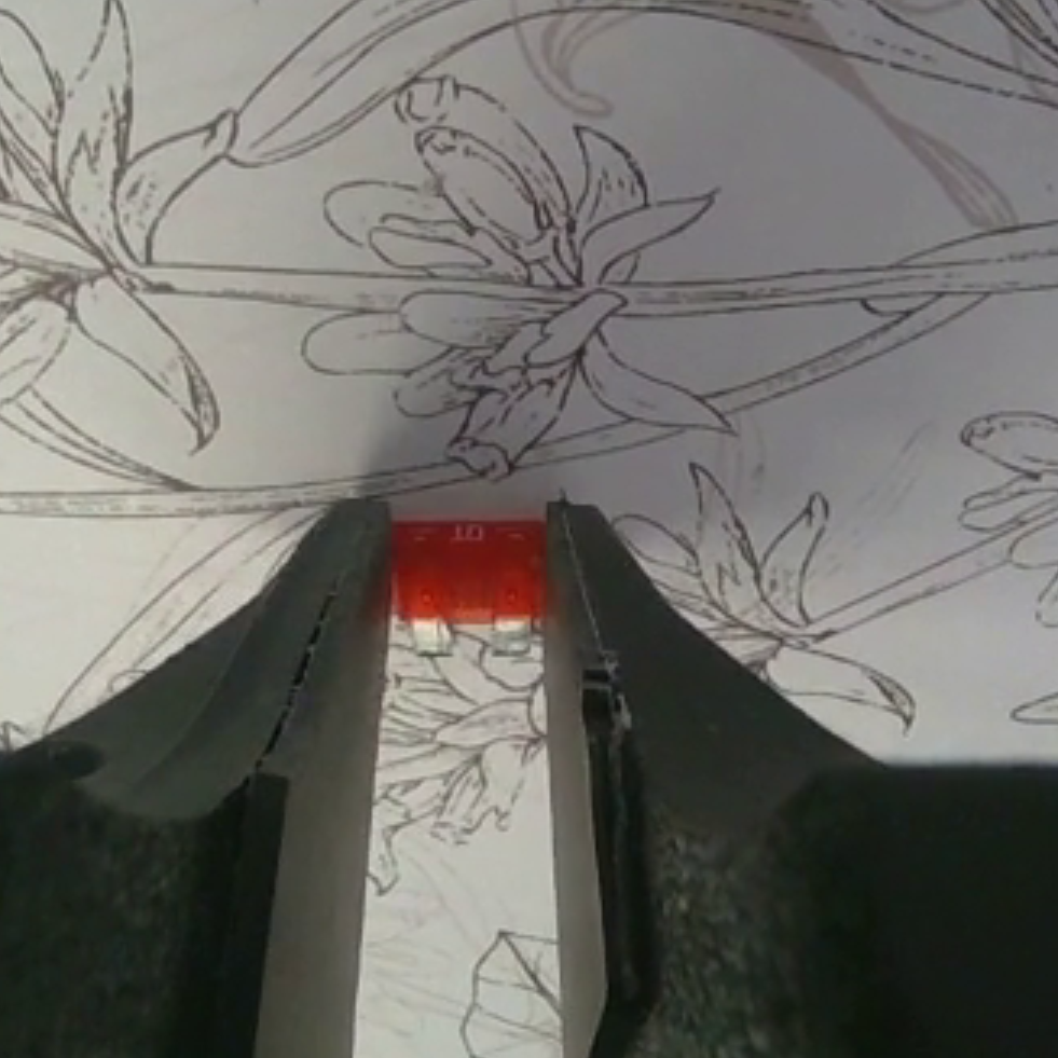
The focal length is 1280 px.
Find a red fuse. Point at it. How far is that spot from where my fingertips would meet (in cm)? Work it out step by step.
Where the fingertips would meet: at (430, 533), depth: about 14.9 cm
Red fuse: at (464, 571), depth: about 15.1 cm
Forward = object depth - fingertip depth = 15.1 - 14.9 = 0.2 cm
Right of the fingertips: about 0.4 cm
Down from the fingertips: about 0.5 cm
Total distance = sqrt(forward^2 + right^2 + down^2) = sqrt(0.2^2 + 0.4^2 + 0.5^2) = 0.7 cm
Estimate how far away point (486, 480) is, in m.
0.151
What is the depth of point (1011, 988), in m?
0.035
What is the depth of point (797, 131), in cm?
13.5
